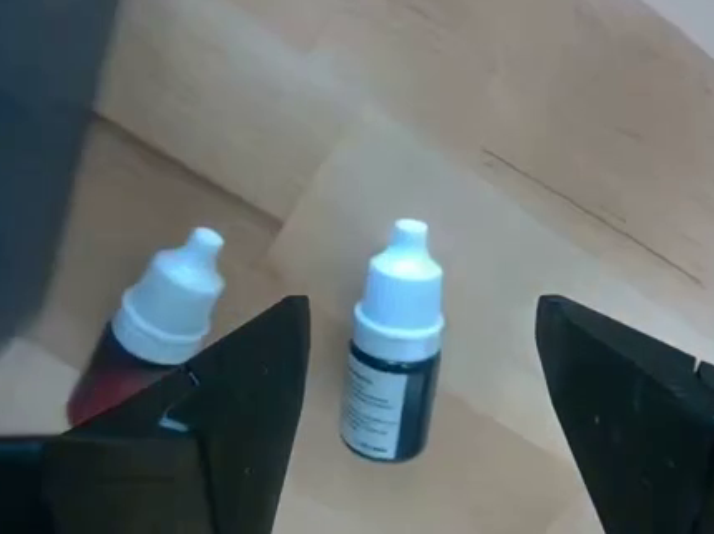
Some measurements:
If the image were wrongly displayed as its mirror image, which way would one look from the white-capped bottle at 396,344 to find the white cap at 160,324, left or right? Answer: Right.
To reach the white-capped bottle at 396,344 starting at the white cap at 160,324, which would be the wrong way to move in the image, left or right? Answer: Left.
